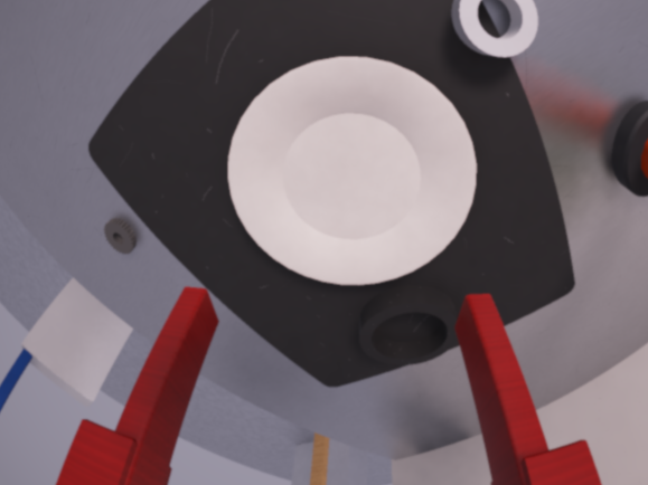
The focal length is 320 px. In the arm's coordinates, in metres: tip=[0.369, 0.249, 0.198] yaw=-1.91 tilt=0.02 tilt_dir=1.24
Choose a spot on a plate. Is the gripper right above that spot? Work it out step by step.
Plate: pixel (351, 170)
Spot straight below the gripper: (347, 180)
Gap right in the picture ≈ 0.003 m
Gap up in the picture ≈ 0.009 m
Picture right, in the arm's axes = (cos(yaw), sin(yaw)) = (cos(-1.91), sin(-1.91)) = (-0.333, -0.943)
Picture up, in the arm's axes = (-sin(yaw), cos(yaw)) = (0.943, -0.333)
Move = gap right × picture right + gap up × picture up = 0.003 × (-0.333, -0.943) + 0.009 × (0.943, -0.333) = (0.007, -0.006) m
Target = tip + move = (0.369, 0.249) + (0.007, -0.006) = (0.376, 0.243) m
Distance to move = √(0.007² + (-0.006)²) = 0.009 m
Lined up (within 0.02 m)? 0.009 < 0.02, so yes
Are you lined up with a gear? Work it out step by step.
Gear: pixel (114, 238)
Spot straight below the gripper: (347, 180)
Gap right in the picture ≈ -0.243 m
Gap up in the picture ≈ -0.061 m
Picture right, in the arm's axes = (cos(yaw), sin(yaw)) = (cos(-1.91), sin(-1.91)) = (-0.333, -0.943)
Picture up, in the arm's axes = (-sin(yaw), cos(yaw)) = (0.943, -0.333)
Move = gap right × picture right + gap up × picture up = -0.243 × (-0.333, -0.943) + (-0.061) × (0.943, -0.333) = (0.023, 0.249) m
Target = tip + move = (0.369, 0.249) + (0.023, 0.249) = (0.392, 0.498) m
Distance to move = √(0.023² + 0.249²) = 0.250 m
Lined up (within 0.02 m)? 0.250 ≥ 0.02, so no
